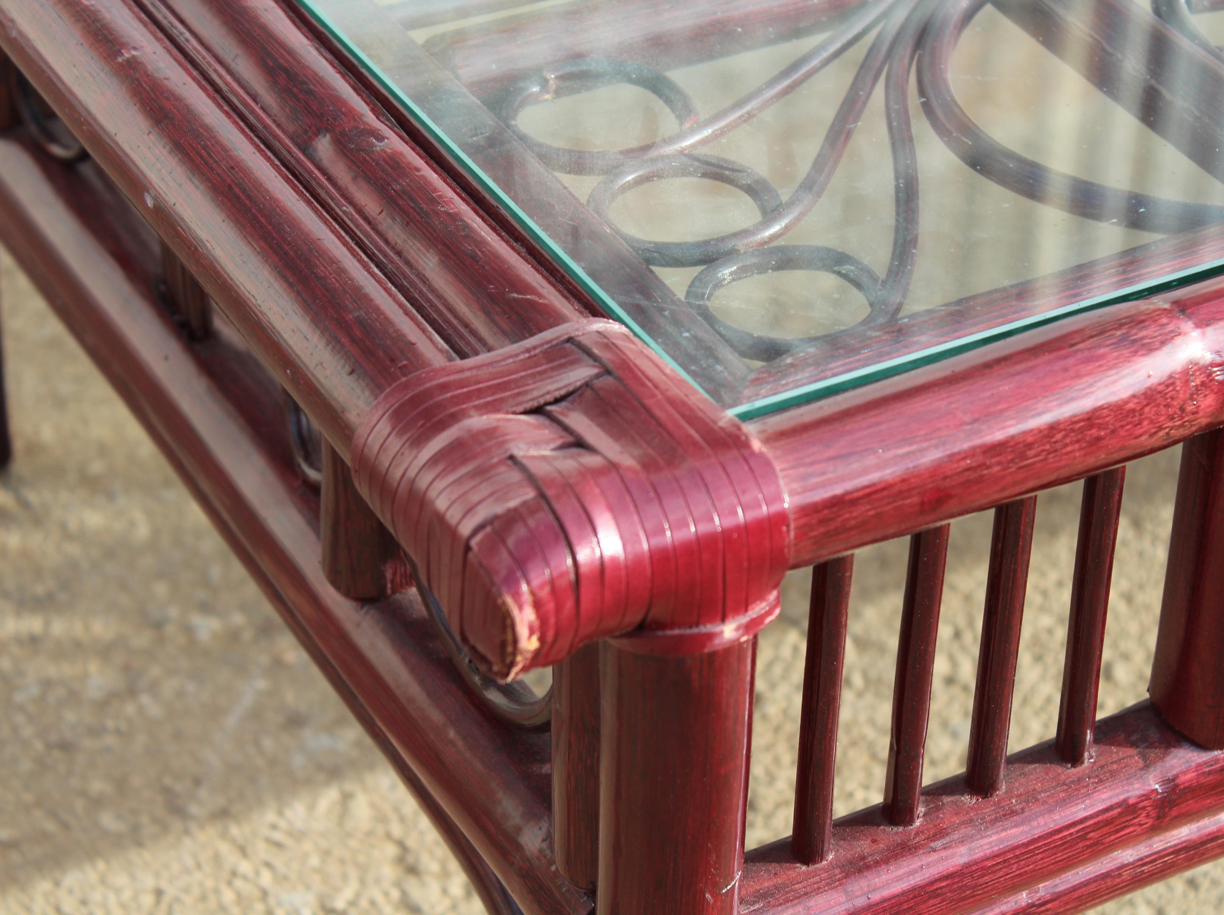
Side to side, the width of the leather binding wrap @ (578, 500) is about 8.5 cm.
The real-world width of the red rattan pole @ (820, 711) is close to 0.8 cm.
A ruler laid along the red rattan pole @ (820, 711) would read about 6.9 cm.
